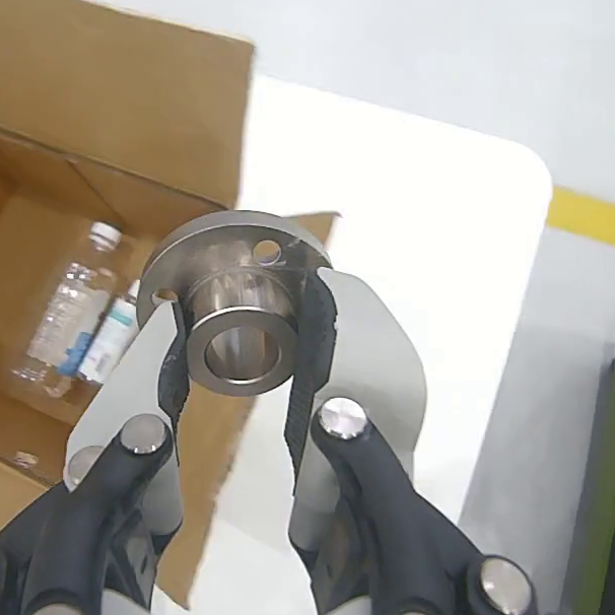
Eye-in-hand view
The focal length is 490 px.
Looking at the bottle located at (83, 288), how wide is it?

52 millimetres

Give me a length estimate for the bottle located at (83, 288).

191 millimetres

Give the depth of the bottle located at (83, 288) relative to the camera.

480 millimetres

